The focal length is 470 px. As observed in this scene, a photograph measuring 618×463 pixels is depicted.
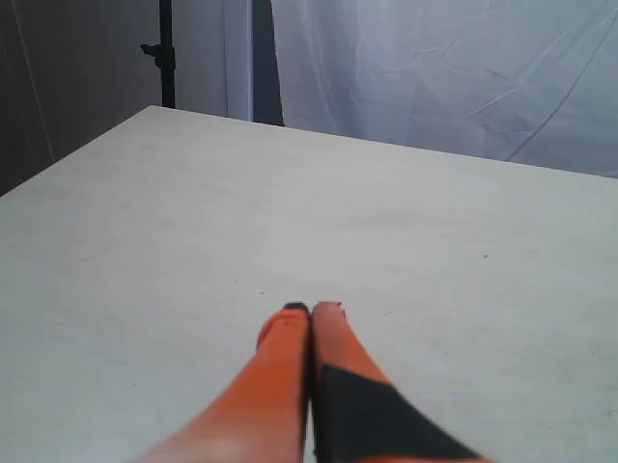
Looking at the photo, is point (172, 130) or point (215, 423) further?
point (172, 130)

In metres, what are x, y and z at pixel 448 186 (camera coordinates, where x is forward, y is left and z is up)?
(0.584, -0.173, 0.029)

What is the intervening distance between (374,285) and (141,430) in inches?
8.49

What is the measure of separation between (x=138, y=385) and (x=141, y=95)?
0.86 meters

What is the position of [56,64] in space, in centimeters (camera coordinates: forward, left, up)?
(108.7, 56.8, 33.1)

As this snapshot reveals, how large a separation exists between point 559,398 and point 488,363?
5.0 cm

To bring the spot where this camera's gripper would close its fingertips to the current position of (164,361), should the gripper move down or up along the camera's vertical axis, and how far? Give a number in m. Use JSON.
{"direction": "down", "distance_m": 0.075}

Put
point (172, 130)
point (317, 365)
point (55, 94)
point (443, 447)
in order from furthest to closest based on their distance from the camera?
point (55, 94) > point (172, 130) > point (317, 365) > point (443, 447)

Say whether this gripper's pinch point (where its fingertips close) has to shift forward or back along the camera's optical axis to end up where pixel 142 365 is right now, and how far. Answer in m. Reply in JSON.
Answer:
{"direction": "forward", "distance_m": 0.213}

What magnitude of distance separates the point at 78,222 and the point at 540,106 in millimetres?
674

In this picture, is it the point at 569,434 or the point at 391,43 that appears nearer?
the point at 569,434

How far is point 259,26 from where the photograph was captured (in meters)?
0.91

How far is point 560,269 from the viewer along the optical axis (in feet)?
1.50

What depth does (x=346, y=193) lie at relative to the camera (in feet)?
1.82

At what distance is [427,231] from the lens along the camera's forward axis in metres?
0.50

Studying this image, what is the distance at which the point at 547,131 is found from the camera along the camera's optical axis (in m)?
0.77

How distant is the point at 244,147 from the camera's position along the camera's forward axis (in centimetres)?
64.0

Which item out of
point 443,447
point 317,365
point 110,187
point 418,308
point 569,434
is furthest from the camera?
point 110,187

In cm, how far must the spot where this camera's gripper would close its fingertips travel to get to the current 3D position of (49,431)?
25.1

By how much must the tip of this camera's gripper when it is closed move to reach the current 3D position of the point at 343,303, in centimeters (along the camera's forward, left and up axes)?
(27.8, -2.8, -4.6)

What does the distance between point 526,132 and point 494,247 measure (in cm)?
37.3

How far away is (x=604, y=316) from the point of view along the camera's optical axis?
405 millimetres

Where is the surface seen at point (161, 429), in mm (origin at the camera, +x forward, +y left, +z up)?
(294, 89, -135)

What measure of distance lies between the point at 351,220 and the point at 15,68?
3.304ft

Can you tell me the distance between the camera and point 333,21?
77.4 centimetres

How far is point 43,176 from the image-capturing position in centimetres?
53.7

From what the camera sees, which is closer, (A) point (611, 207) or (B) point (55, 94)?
(A) point (611, 207)
